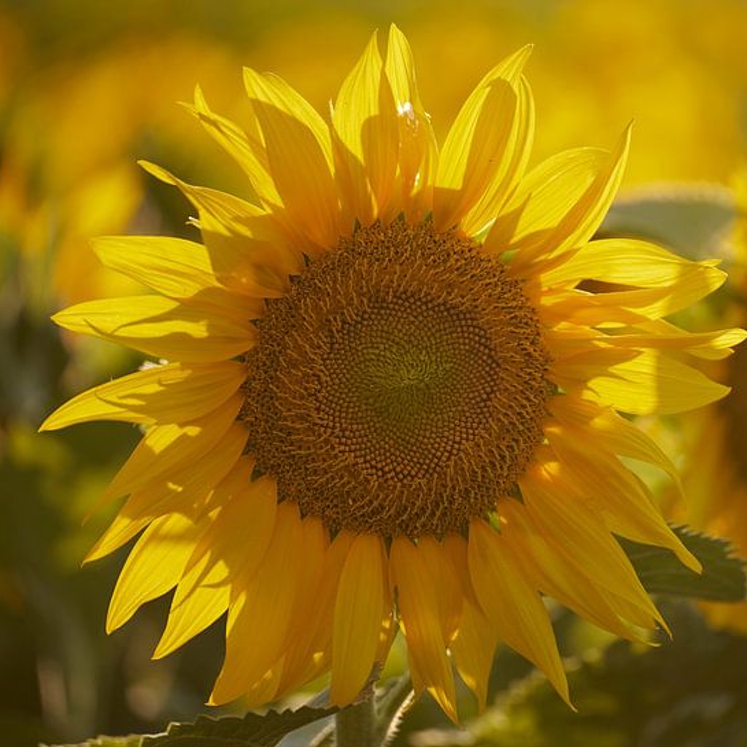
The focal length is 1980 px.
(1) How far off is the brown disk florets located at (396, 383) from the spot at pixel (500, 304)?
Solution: ~45 mm.
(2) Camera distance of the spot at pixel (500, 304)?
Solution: ~657 mm.
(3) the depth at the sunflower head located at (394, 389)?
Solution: ~667 mm.
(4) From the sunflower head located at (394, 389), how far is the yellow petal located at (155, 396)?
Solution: ~87 mm.
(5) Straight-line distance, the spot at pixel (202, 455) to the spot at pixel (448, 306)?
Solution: ~97 mm.
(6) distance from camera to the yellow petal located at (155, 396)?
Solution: ~616 mm.
